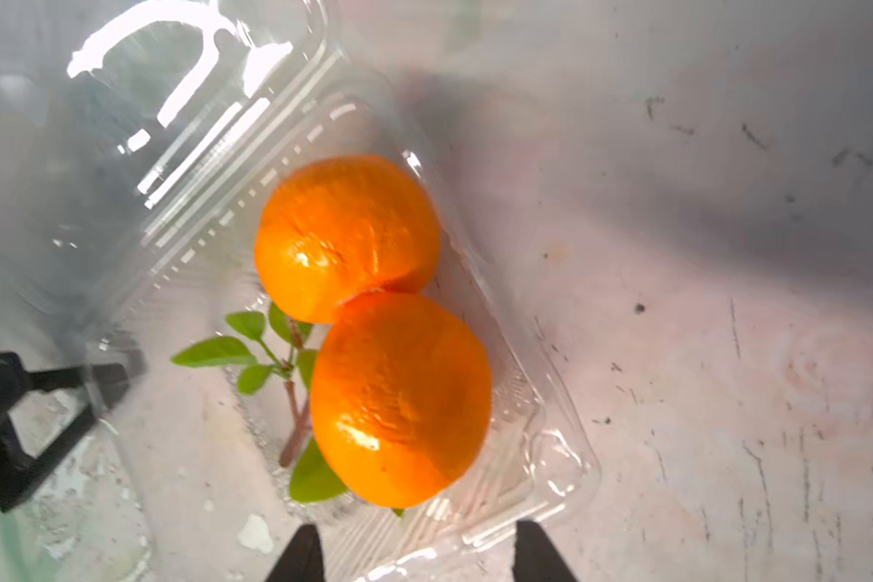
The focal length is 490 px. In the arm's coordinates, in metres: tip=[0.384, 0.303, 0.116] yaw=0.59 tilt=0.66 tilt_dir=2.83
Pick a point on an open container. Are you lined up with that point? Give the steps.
Open container: at (553, 462)
Going straight down, the gripper lands at: (521, 415)
Gap right in the picture ≈ 0.011 m
Gap up in the picture ≈ -0.014 m
Picture right, in the arm's axes = (cos(yaw), sin(yaw)) = (cos(0.59), sin(0.59)) = (0.831, 0.556)
Picture up, in the arm's axes = (-sin(yaw), cos(yaw)) = (-0.556, 0.831)
Move = gap right · picture right + gap up · picture up = 0.011 · (0.831, 0.556) + (-0.014) · (-0.556, 0.831) = (0.017, -0.006) m
Goal = tip + move = (0.384, 0.303) + (0.017, -0.006) = (0.401, 0.297) m
Distance to move = √(0.017² + (-0.006)²) = 0.018 m
Lined up (within 0.02 m)? 0.018 < 0.02, so yes
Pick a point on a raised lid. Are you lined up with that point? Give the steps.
Raised lid: at (122, 37)
Going straight down, the gripper lands at: (521, 415)
Gap right in the picture ≈ -0.225 m
Gap up in the picture ≈ 0.177 m
Picture right, in the arm's axes = (cos(yaw), sin(yaw)) = (cos(0.59), sin(0.59)) = (0.831, 0.556)
Picture up, in the arm's axes = (-sin(yaw), cos(yaw)) = (-0.556, 0.831)
Move = gap right · picture right + gap up · picture up = -0.225 · (0.831, 0.556) + 0.177 · (-0.556, 0.831) = (-0.285, 0.022) m
Goal = tip + move = (0.384, 0.303) + (-0.285, 0.022) = (0.099, 0.325) m
Distance to move = √((-0.285)² + 0.022²) = 0.286 m
Lined up (within 0.02 m)? 0.286 ≥ 0.02, so no
